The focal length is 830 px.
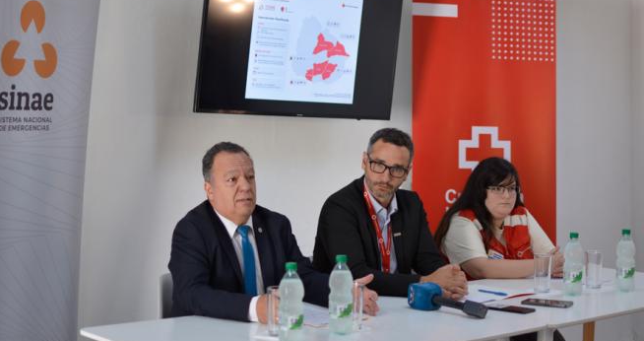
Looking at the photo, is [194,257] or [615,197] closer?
[194,257]

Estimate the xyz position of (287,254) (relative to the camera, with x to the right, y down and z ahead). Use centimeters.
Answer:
(-13, 32, 317)

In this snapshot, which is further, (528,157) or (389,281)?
(528,157)

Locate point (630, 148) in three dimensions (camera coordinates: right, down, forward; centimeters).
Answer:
(220, -16, 586)

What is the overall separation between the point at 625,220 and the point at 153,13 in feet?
11.9

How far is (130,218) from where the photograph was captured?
4.09m

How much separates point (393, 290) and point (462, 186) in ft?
6.56

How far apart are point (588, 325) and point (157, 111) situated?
2.29 m

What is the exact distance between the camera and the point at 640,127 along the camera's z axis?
578 cm

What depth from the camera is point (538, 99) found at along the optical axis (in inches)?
207

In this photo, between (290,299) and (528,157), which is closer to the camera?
(290,299)

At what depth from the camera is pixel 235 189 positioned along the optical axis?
299 cm

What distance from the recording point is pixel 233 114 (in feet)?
14.6

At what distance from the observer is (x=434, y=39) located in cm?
500

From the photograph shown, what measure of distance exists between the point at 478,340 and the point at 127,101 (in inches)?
88.8

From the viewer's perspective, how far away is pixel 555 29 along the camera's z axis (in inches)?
213

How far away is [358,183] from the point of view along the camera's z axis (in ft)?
12.0

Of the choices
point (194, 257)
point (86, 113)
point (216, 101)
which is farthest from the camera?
point (216, 101)

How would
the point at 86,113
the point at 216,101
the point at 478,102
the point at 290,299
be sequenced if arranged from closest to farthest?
the point at 290,299 → the point at 86,113 → the point at 216,101 → the point at 478,102

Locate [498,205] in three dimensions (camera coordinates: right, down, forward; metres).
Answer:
(0.84, 0.17, 3.93)

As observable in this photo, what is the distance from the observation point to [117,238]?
4035 millimetres

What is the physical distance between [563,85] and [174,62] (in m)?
2.82

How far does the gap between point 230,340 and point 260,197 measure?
2.20 meters
